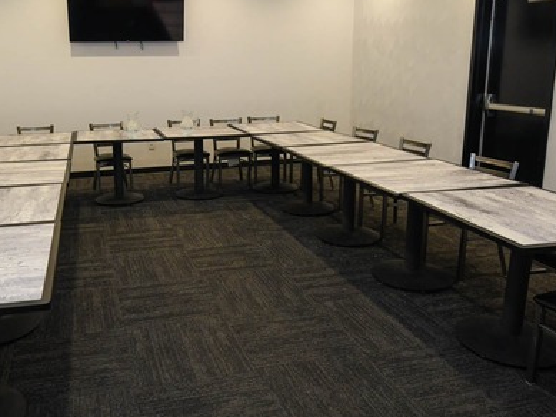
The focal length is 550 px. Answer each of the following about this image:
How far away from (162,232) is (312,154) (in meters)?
1.50

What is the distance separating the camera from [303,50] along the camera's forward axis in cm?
772

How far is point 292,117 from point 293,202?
8.10 ft

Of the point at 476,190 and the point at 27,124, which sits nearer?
the point at 476,190

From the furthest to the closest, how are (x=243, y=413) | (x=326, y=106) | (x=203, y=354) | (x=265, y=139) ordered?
(x=326, y=106)
(x=265, y=139)
(x=203, y=354)
(x=243, y=413)

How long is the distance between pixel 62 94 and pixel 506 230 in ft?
18.8

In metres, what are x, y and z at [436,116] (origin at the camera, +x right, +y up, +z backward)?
(1.73, 1.04, -6.42)

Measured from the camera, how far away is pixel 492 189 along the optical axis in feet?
11.2

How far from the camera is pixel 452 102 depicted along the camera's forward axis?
616 cm

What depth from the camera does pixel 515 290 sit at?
308 centimetres

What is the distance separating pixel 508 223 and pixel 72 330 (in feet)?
7.73

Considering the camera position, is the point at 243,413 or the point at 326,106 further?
the point at 326,106

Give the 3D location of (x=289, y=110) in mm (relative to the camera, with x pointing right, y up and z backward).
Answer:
(135, 1404, -7897)

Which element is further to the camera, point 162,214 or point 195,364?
point 162,214

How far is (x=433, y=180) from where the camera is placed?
3591 mm

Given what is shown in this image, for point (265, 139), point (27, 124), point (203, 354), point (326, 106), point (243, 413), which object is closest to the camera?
point (243, 413)

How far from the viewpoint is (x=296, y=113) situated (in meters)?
7.94

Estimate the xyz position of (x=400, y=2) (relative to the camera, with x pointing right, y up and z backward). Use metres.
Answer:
(1.45, 2.50, -6.80)

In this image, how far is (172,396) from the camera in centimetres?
256

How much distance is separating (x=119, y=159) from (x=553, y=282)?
13.0 ft

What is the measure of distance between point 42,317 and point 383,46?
5.61 metres

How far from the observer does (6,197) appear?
2984 mm

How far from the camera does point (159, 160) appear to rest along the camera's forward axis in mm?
7383
